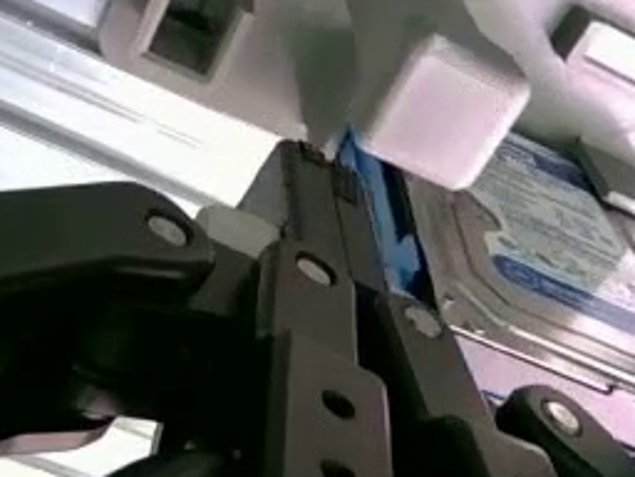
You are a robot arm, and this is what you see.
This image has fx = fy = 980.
1. Work out which of the disk at <569, 259> and pixel <152, 398> is closer to the camera.
Pixel <152, 398> is closest.
2. Less than 20 centimetres from the camera: is that where pixel <204, 180> is?
no
3. closer to camera: pixel <169, 187> or pixel <321, 239>?
I'd say pixel <321, 239>.
4. When you look at this picture and think about how far things are from the camera, which would you say is nearer, pixel <601, 339> or pixel <38, 299>?
Pixel <38, 299> is in front.
5. Pixel <497, 391> — depth?
Estimated at 23.2 centimetres.
